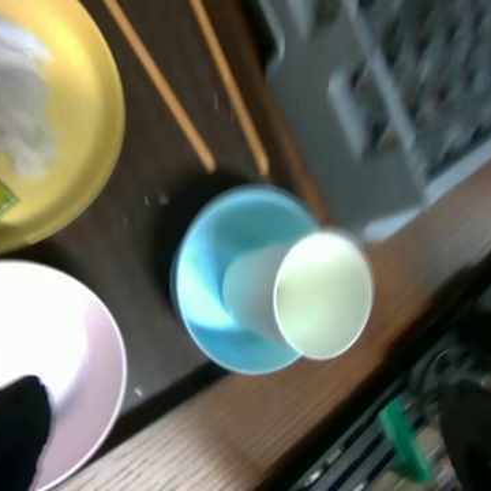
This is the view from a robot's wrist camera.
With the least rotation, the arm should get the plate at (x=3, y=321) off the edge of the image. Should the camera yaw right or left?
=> Right
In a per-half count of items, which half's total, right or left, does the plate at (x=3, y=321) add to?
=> Left
